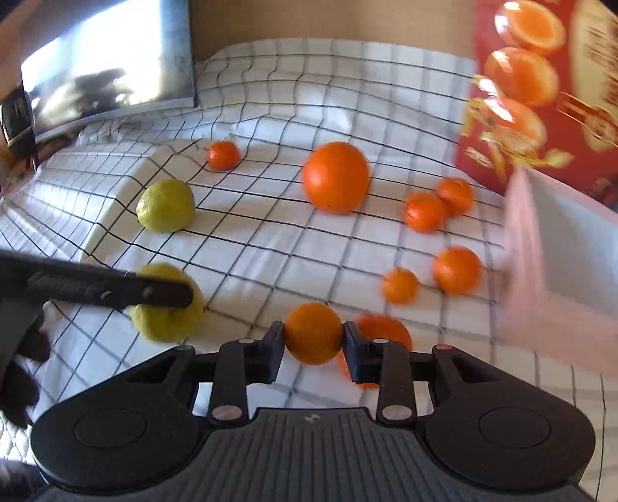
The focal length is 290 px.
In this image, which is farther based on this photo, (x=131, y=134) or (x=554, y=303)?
(x=131, y=134)

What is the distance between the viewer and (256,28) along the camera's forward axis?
35.7cm

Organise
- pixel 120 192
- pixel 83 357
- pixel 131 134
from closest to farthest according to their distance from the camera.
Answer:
pixel 83 357
pixel 120 192
pixel 131 134

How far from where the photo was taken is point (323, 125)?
0.372 m

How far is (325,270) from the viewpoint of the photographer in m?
0.255

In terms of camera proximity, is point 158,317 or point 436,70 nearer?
point 158,317

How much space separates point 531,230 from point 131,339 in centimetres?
36.1

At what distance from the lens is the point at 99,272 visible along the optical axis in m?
0.104

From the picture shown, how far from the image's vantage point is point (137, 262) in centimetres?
27.1

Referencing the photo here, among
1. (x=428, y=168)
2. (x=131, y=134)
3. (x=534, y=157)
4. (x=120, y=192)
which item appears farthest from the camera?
(x=131, y=134)

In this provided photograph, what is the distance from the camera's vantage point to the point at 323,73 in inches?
15.29

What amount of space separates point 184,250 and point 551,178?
42.3 centimetres

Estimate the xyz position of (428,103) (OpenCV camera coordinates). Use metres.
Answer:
(0.175, -0.236, 0.362)

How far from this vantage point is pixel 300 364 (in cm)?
19.8

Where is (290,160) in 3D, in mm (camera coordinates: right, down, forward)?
(-30, -141, 388)

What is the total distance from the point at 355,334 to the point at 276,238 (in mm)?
186

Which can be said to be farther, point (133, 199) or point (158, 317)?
point (133, 199)

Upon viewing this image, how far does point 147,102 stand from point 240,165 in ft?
0.684

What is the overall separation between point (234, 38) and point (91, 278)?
48.0cm

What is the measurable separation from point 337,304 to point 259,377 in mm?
141

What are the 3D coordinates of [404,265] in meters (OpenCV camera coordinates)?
(0.084, 0.005, 0.254)

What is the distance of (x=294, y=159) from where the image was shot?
38.8cm

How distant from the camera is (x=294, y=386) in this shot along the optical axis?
0.187 meters
